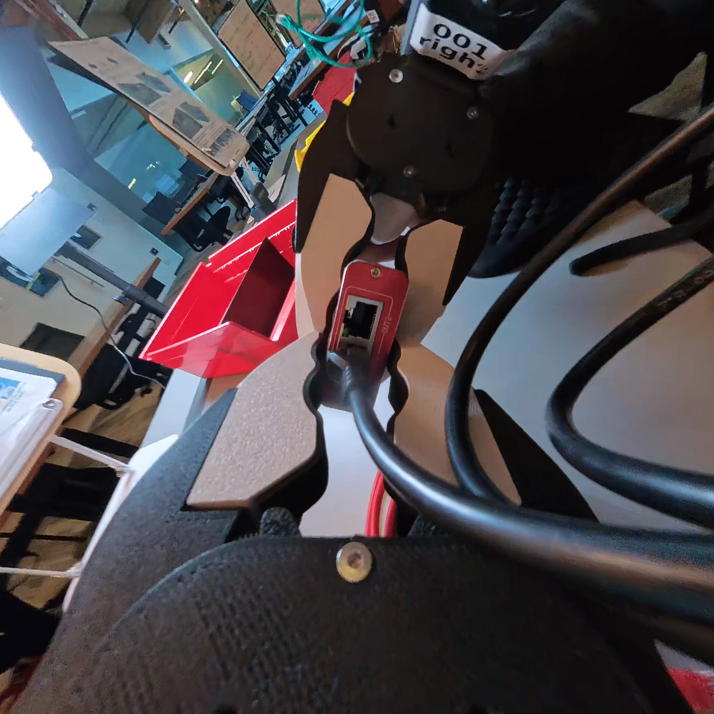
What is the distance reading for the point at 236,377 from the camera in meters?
0.472

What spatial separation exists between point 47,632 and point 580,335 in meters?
2.411

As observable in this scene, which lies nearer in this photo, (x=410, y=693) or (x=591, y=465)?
(x=410, y=693)

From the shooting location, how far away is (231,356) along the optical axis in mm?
400

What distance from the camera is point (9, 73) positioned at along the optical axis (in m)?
0.434

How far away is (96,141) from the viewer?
4495 mm

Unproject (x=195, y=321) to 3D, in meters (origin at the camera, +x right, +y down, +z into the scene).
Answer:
(-0.295, -0.064, 0.548)

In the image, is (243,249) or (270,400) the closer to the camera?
(270,400)

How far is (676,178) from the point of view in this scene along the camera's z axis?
0.225 m

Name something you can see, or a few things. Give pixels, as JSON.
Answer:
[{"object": "black ethernet cord", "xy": [386, 456]}, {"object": "green cord", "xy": [320, 35]}, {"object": "red bin", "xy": [216, 309]}]

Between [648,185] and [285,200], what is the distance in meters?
0.929

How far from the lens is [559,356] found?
0.657 ft

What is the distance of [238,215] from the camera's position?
189.30 inches

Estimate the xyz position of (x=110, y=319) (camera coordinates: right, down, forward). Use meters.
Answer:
(-1.454, -0.221, 1.768)

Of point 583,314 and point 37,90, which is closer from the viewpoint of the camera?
point 583,314

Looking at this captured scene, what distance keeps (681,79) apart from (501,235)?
0.728 ft

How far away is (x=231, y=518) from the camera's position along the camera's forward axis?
6.0 centimetres

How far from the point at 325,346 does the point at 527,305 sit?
187 millimetres
